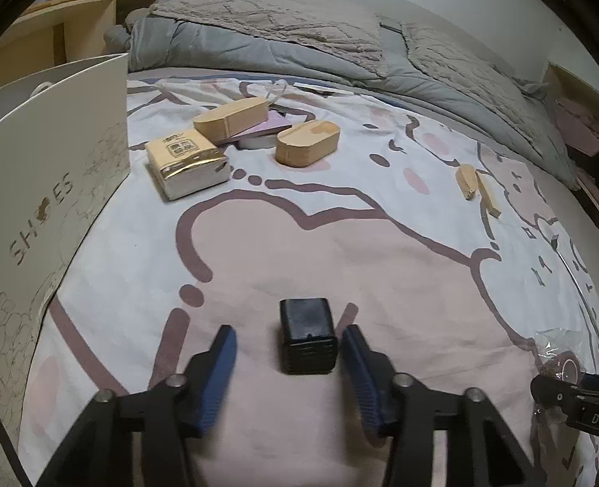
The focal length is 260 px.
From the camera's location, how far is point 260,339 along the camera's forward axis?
0.385 ft

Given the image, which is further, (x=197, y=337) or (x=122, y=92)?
(x=122, y=92)

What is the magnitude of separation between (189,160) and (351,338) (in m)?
0.165

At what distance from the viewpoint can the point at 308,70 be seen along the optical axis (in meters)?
0.555

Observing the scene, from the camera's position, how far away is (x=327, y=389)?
105 millimetres

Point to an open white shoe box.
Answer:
(40, 181)

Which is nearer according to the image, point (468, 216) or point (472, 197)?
point (468, 216)

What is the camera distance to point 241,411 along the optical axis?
0.091m

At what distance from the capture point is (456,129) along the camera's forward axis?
1.839ft

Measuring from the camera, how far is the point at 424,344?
0.127 meters

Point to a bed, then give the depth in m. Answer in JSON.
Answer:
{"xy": [372, 248], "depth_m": 0.173}

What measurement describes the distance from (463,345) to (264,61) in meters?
0.686

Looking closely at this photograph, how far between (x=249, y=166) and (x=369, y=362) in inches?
7.33

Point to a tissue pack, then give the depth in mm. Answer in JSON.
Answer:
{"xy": [188, 162], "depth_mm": 174}

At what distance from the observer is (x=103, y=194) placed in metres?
0.156

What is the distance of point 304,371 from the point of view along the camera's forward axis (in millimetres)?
107

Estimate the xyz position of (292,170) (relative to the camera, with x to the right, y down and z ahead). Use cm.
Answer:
(-0.6, -6.6, 22.5)

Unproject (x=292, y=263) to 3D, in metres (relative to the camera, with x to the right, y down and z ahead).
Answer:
(-0.004, 0.012, 0.153)

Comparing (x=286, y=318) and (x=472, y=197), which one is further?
(x=472, y=197)

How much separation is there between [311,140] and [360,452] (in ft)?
0.798

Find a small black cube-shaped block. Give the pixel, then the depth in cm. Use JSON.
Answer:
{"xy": [308, 341], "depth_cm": 10.3}
